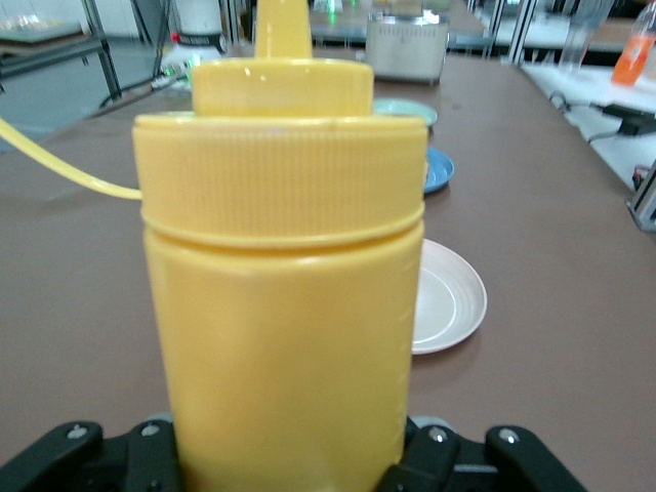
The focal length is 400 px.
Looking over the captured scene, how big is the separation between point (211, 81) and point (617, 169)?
3.107 ft

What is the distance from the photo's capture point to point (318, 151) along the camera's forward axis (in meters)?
0.07

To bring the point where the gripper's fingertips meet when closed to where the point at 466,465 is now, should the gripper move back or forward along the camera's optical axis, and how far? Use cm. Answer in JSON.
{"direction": "back", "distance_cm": 6.5}

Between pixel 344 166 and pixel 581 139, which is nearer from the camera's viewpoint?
pixel 344 166

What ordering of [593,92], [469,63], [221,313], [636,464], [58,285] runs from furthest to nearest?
[469,63], [593,92], [58,285], [636,464], [221,313]

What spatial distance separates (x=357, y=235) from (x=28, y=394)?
0.43 metres

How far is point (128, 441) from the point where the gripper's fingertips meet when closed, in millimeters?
73

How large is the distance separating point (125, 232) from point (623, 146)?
1044 millimetres

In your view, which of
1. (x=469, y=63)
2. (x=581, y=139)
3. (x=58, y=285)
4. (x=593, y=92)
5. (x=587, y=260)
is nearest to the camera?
(x=58, y=285)

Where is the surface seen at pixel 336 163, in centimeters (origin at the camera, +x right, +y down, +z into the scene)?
(0.1, -1.5, 6.9)

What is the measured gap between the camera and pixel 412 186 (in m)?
0.08

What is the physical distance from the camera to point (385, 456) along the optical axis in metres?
0.10

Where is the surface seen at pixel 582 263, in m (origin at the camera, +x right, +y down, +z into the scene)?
(0.343, 0.022, 0.535)

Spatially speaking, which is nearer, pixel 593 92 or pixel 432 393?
pixel 432 393

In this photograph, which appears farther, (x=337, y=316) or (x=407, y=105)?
(x=407, y=105)

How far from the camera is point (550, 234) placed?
59.1cm

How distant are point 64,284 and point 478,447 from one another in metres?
0.52

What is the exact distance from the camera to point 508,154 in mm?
825

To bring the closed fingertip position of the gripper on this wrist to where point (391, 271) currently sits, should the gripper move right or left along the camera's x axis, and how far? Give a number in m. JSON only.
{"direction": "right", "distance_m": 0.023}

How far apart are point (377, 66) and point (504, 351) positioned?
1073 millimetres

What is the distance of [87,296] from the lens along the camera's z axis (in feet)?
1.52

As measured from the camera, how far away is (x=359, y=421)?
80 mm

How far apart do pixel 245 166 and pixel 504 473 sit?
0.09m

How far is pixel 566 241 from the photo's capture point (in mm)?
577

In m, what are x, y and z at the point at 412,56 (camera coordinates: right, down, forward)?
(0.251, -0.585, 1.209)

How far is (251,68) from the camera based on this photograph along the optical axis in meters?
0.07

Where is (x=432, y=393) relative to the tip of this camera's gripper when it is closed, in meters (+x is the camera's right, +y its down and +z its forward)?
(0.106, 0.076, 0.206)
